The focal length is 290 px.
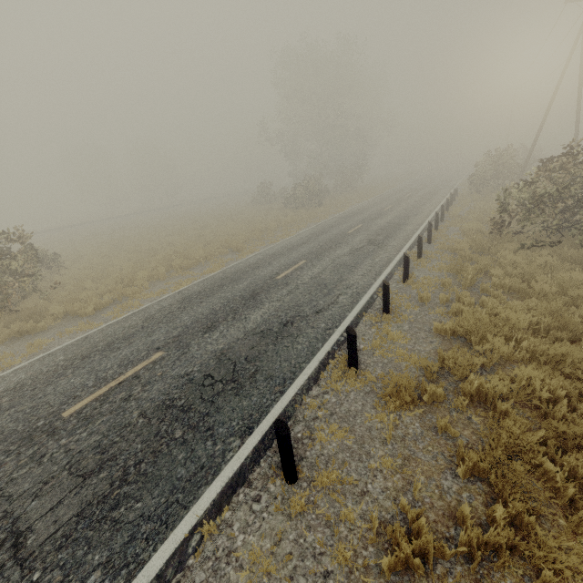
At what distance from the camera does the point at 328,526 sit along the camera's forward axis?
360 centimetres

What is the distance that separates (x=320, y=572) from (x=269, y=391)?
2.82 m

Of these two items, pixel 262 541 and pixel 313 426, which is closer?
pixel 262 541

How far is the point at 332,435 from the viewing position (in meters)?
4.78

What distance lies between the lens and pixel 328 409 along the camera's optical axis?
530cm

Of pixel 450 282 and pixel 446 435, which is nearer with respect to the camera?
pixel 446 435

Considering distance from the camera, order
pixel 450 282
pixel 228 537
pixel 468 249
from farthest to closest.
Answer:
pixel 468 249
pixel 450 282
pixel 228 537

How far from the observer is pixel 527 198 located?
11477 millimetres

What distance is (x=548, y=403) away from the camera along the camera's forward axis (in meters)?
4.99

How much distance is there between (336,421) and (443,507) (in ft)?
6.06

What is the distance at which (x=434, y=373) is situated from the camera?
584 cm

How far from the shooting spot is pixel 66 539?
3.61 metres

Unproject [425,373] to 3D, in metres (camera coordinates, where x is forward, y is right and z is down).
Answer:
(5.64, 2.60, 1.58)

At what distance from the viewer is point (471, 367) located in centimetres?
537

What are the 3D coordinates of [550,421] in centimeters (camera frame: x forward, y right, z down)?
(455, 405, 203)

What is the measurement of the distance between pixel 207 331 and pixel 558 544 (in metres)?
7.30

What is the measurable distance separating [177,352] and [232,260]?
879 cm

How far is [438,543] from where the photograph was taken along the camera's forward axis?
3055 millimetres

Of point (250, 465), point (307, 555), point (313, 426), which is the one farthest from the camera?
point (313, 426)

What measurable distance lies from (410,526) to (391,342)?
393 cm

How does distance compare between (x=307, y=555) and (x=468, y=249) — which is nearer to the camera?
(x=307, y=555)
